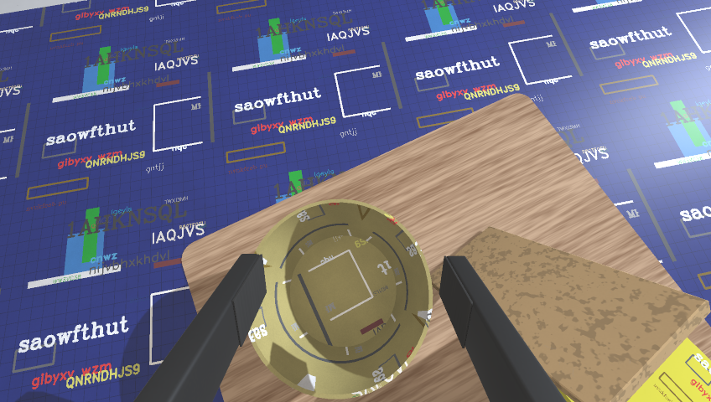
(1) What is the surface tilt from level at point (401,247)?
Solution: around 75°
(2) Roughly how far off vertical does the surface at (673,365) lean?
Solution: around 90°
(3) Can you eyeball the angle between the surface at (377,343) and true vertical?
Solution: around 18°
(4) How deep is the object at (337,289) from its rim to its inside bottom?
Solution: around 4.5 centimeters
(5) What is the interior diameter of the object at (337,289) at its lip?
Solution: around 9.7 centimeters
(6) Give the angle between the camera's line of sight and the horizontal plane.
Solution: around 74°
